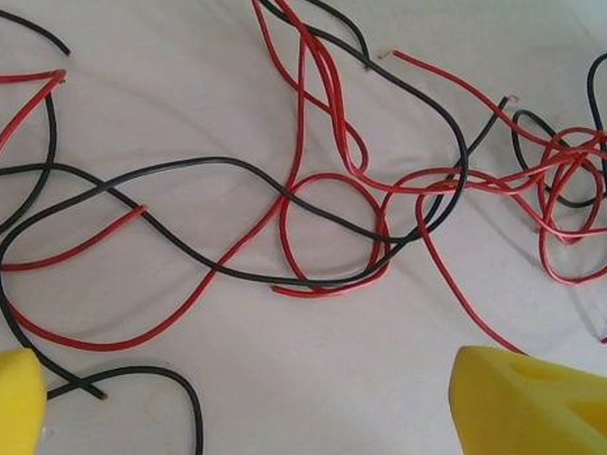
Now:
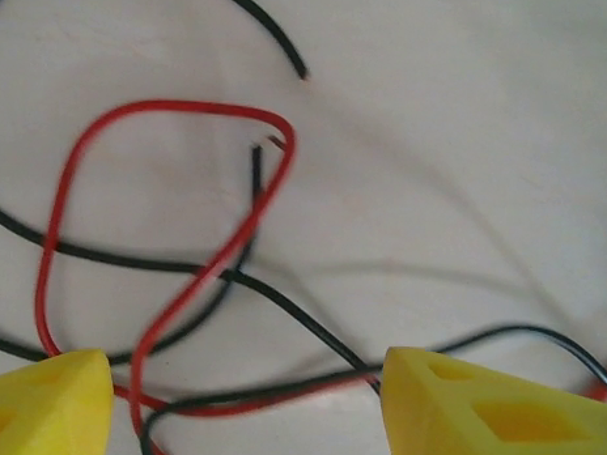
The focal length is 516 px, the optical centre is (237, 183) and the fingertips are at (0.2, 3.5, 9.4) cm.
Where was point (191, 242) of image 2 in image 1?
[14, 159]
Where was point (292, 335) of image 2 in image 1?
[93, 198]
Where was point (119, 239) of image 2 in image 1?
out of view
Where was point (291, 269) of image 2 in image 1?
[83, 163]
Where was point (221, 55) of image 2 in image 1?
[18, 51]
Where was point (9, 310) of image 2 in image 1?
out of view
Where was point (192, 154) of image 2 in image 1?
[7, 106]
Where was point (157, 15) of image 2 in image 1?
out of view
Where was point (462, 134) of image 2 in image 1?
[165, 78]
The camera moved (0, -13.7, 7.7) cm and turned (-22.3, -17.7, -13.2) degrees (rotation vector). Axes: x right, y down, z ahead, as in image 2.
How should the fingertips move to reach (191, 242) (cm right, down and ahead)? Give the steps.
Match in image 1: (14, 159)
Lens distortion: small
Without the rotation = (14, 159) rotated by (22.3, 17.7, 13.2) degrees = (207, -82)
Shift in y = -82 - 242 = -324 px
Pixels from centre = -82 - 183 = -265 px
Depth = (focal length * move down - pixels from centre * move ahead) / shift = (516 * (-13.7) - (-265) * 7.7) / (-324) = (-7069.2 - (-2040.5)) / (-324) = -5028.7 / (-324) = 15.5 cm
Right of the camera = (x - centre x) * depth / focal length = (191 - 237) * 15.5 / 516 = -1.4 cm
Down from the camera = (y - centre y) * depth / focal length = (242 - 183) * 15.5 / 516 = 1.8 cm
Offset = (right, down, depth) - fingertips = (-1.4, 1.8, 15.5) - (0.2, 3.5, 9.4) = (-1.6, -1.7, 6.1) cm
Between the fingers? no
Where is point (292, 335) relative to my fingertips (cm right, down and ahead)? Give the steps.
Match in image 1: (93, 198)
Lens distortion: small
Without the rotation = (93, 198) rotated by (22.3, 17.7, 13.2) degrees = (277, -25)
Shift in y = -25 - 335 = -360 px
Pixels from centre = -25 - 183 = -208 px
Depth = (focal length * move down - pixels from centre * move ahead) / shift = (516 * (-13.7) - (-208) * 7.7) / (-360) = (-7069.2 - (-1601.6)) / (-360) = -5467.6 / (-360) = 15.2 cm
Right of the camera = (x - centre x) * depth / focal length = (292 - 237) * 15.2 / 516 = 1.6 cm
Down from the camera = (y - centre y) * depth / focal length = (335 - 183) * 15.2 / 516 = 4.5 cm
Offset = (right, down, depth) - fingertips = (1.6, 4.5, 15.2) - (0.2, 3.5, 9.4) = (1.4, 1.0, 5.8) cm
Between the fingers? no
